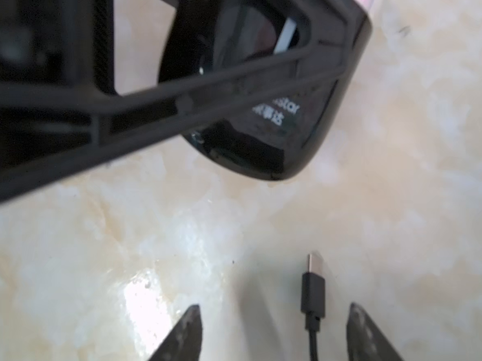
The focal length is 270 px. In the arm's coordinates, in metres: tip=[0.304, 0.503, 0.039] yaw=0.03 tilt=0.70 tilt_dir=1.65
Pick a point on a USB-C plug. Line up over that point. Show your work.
USB-C plug: at (313, 294)
Going straight down, the gripper lands at: (277, 310)
Offset right in the picture ≈ 0.015 m
Offset up in the picture ≈ 0.007 m
Picture right, in the arm's axes = (cos(yaw), sin(yaw)) = (cos(0.03), sin(0.03)) = (1.000, 0.030)
Picture up, in the arm's axes = (-sin(yaw), cos(yaw)) = (-0.030, 1.000)
Move = offset right · picture right + offset up · picture up = 0.015 · (1.000, 0.030) + 0.007 · (-0.030, 1.000) = (0.015, 0.007) m
Goal = tip + move = (0.304, 0.503) + (0.015, 0.007) = (0.319, 0.510) m
Length of the move = √(0.015² + 0.007²) = 0.017 m
Lined up before moving (within 0.02 m)? 0.017 < 0.02, so yes
